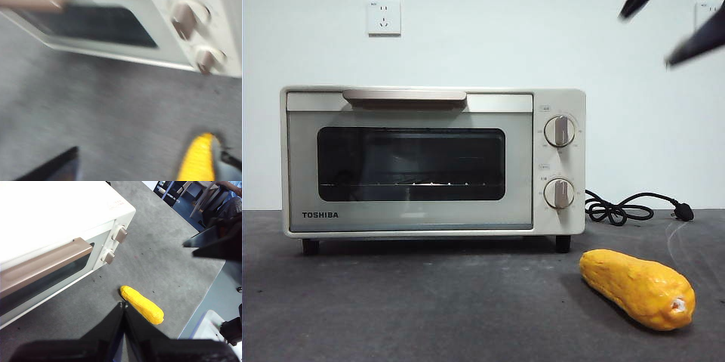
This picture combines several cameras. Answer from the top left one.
more remote of pixel column 138, row 97 and pixel column 208, row 120: Pixel column 138, row 97.
pixel column 172, row 141 depth from viewpoint: 34.3 cm.
camera range to pixel column 20, row 16: 42.4 cm.
